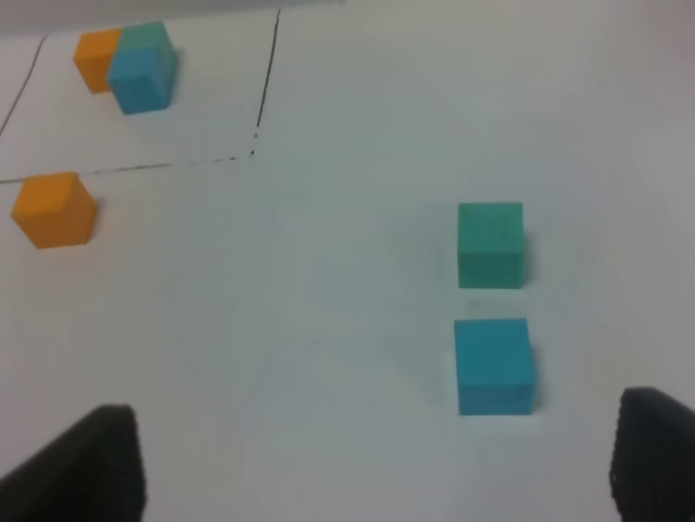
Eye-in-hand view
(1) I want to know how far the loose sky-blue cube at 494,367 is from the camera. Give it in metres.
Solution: 0.352m.
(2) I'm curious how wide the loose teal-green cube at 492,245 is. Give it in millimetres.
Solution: 41mm.
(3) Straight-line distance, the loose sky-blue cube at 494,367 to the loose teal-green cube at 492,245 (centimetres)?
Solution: 8.5cm.
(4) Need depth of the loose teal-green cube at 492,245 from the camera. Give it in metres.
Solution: 0.404m.
